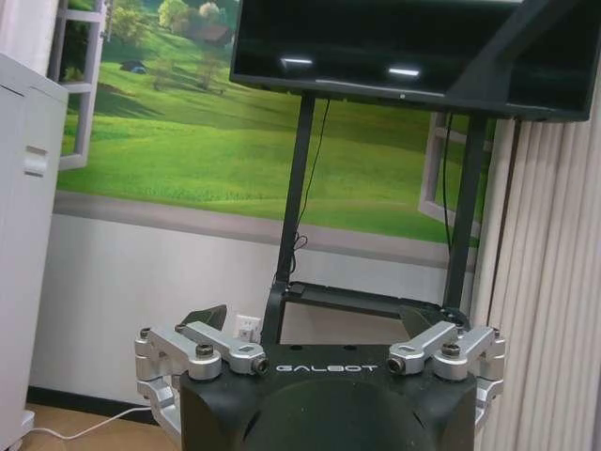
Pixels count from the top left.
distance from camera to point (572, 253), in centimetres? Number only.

107.4

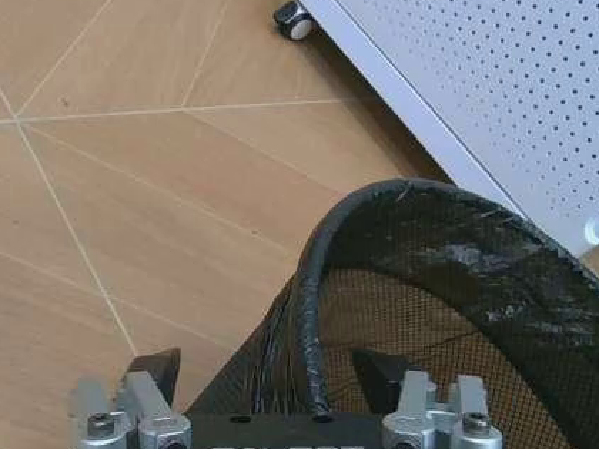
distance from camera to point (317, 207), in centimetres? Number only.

68.4

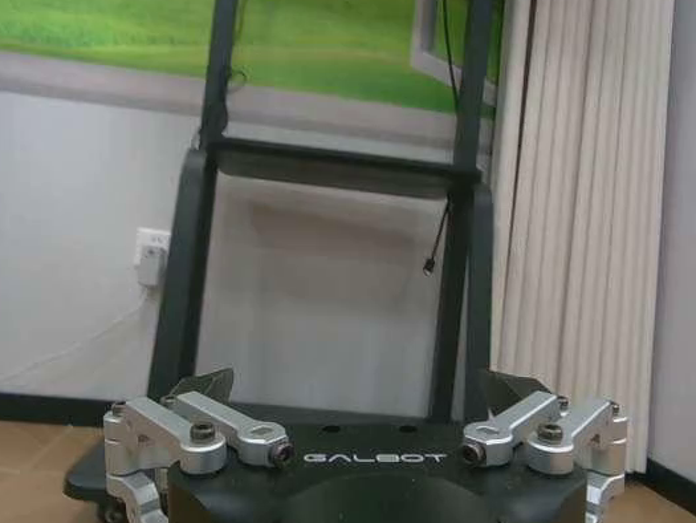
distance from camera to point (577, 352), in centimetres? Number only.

109.8

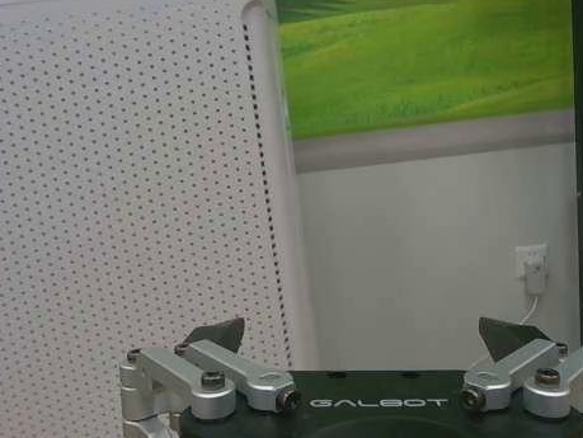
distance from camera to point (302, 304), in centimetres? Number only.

83.2

